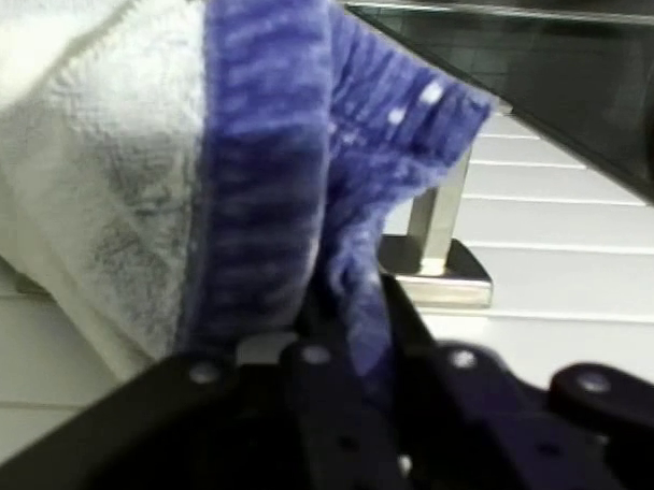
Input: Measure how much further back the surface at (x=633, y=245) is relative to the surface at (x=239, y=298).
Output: 29.8 cm.
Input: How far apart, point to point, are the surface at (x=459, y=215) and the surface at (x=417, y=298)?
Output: 12.4 cm.
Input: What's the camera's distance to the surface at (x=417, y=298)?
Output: 34.2 cm.
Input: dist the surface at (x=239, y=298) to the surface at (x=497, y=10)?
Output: 157.8 cm.
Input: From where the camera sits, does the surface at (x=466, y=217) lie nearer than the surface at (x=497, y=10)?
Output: Yes.
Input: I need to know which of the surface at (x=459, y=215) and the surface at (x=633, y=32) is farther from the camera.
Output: The surface at (x=633, y=32).
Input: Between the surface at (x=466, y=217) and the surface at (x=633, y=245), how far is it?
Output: 8.4 cm.
